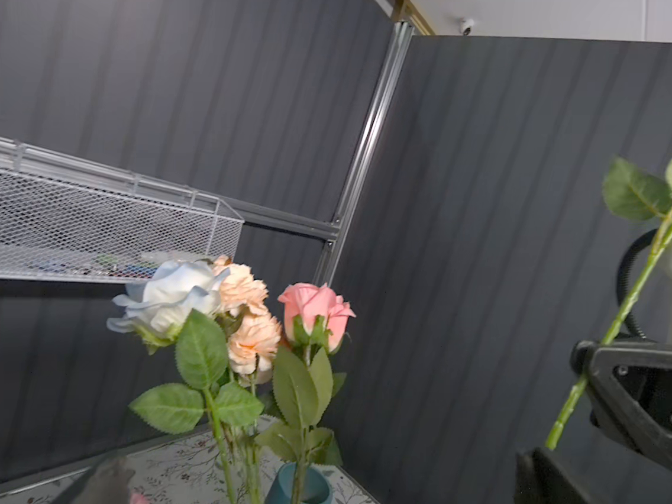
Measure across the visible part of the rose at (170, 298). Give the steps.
True size ≈ 7.9 cm
Opposite edges: (125, 332), (210, 269)
Apparent size = √((210 - 125)² + (332 - 269)²) = 106 px
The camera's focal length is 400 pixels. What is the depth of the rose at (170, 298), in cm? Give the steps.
Distance = focal length · true size / apparent size = 400 · 7.9 / 106 = 29.8 cm
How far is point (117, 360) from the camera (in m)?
0.682
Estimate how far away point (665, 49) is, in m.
0.647
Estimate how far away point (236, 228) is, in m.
0.640
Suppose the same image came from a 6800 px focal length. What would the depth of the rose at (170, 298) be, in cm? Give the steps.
Distance = focal length · true size / apparent size = 6800 · 7.9 / 106 = 506.8 cm
